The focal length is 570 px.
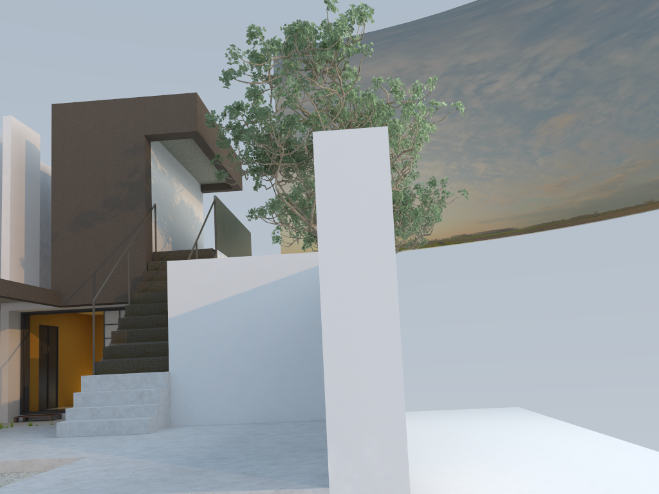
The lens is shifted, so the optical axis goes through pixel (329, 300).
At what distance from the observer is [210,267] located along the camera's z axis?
778cm

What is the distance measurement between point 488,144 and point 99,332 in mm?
14418

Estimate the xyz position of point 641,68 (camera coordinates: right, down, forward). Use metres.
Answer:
(9.41, -7.01, 17.15)

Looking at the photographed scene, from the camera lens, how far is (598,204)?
17908 mm

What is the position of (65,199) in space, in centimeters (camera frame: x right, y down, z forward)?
(-478, -184, 1030)

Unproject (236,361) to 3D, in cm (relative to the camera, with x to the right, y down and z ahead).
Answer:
(-125, 81, 762)

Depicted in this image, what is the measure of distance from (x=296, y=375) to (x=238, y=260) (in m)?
1.75

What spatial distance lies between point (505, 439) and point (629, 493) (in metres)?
4.12

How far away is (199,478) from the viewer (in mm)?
3944

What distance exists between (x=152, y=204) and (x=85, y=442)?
541 centimetres

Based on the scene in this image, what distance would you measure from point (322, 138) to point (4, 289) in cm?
698

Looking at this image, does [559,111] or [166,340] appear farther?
[559,111]

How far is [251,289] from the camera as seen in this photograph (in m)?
7.71

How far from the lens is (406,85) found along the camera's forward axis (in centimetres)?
2174

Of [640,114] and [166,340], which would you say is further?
[640,114]

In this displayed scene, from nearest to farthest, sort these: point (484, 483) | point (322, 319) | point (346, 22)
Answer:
point (322, 319), point (484, 483), point (346, 22)

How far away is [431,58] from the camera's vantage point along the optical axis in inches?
843

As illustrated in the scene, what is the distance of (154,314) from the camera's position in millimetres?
8978

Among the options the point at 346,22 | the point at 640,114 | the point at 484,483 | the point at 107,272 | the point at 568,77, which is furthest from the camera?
the point at 568,77

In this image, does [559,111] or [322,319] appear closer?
[322,319]

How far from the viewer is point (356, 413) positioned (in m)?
3.47

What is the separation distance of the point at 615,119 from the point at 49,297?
16.8 metres

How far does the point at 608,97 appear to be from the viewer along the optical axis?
1784 centimetres
